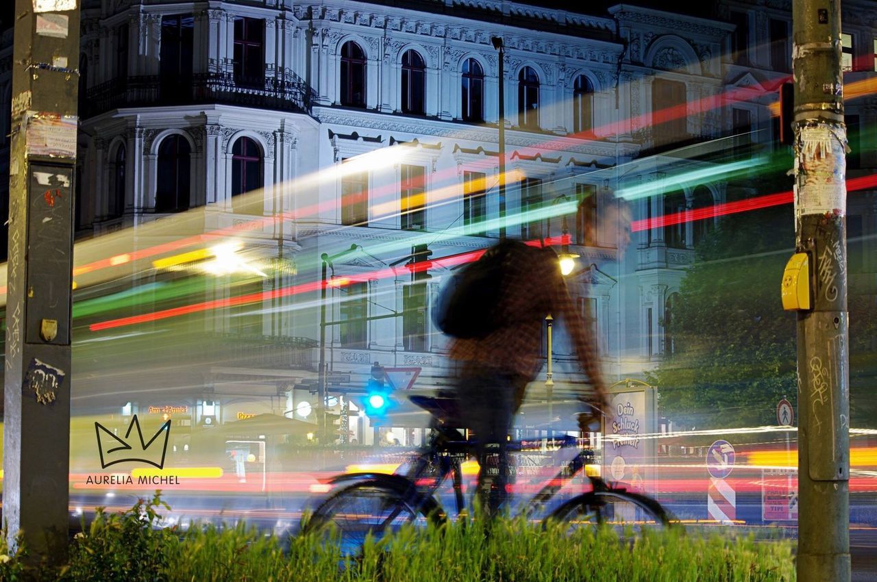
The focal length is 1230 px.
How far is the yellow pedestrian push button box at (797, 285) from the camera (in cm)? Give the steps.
Edges: (794, 253), (796, 311)
True size ≈ 32.0 cm
Size in the image = sqrt((796 - 794)^2 + (311 - 253)^2) = 58 px
Depth = focal length * true size / size in the image = 1230 * 32.0 / 58 = 678.6 cm
